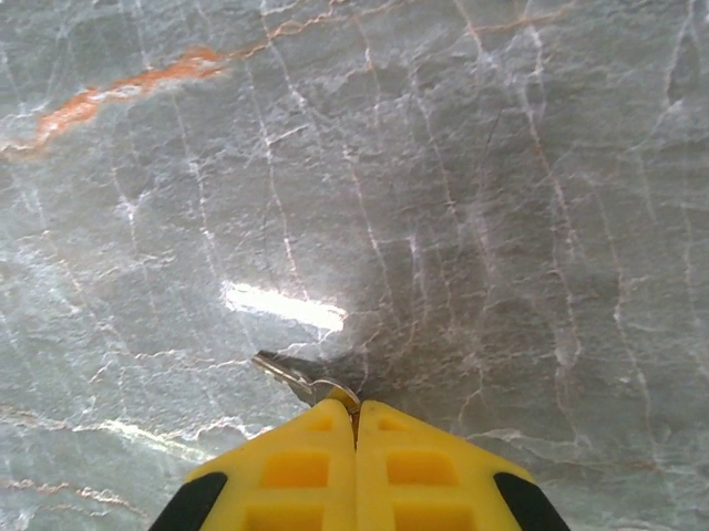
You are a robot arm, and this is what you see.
[INFO] the spot at pixel column 648, row 298 camera range (millimetres): 77
[INFO] lens-to-spot at pixel column 597, row 131 distance (millimetres): 72
[INFO] Euclidean the spot at pixel column 597, row 131–the spot at pixel column 42, row 508 (millimetres): 187
[INFO] measured depth of the spot at pixel column 6, row 245 (millimetres): 115
[INFO] the spot at pixel column 239, row 433 depth estimate (millimetres): 109
[INFO] sensor-to-spot at pixel column 42, row 508 distance (millimetres): 139
